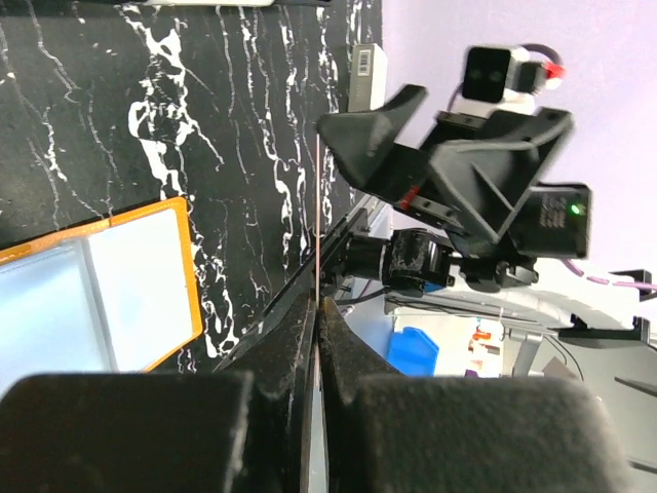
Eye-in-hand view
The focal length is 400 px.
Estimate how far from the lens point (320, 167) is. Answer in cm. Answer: It's about 48.3 cm away.
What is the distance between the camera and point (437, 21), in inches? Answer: It's 25.1 in away.
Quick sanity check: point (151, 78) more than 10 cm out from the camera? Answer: Yes
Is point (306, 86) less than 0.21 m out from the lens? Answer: No
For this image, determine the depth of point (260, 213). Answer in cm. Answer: Looks like 37.1 cm.
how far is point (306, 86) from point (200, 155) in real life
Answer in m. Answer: I'd say 0.185 m.
